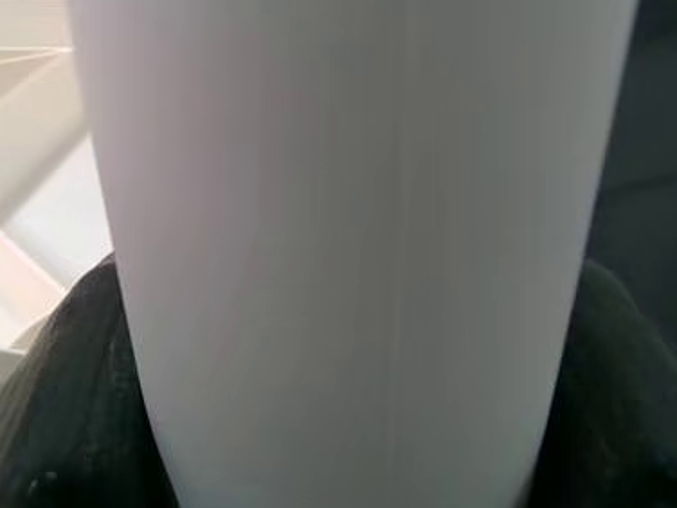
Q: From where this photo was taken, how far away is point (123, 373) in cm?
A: 6.1
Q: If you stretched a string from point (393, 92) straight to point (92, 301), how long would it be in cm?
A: 3.6
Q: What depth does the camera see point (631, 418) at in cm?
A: 6.0
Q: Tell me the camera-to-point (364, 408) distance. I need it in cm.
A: 5.5
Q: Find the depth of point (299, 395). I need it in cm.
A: 5.4
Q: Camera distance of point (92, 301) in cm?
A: 6.8
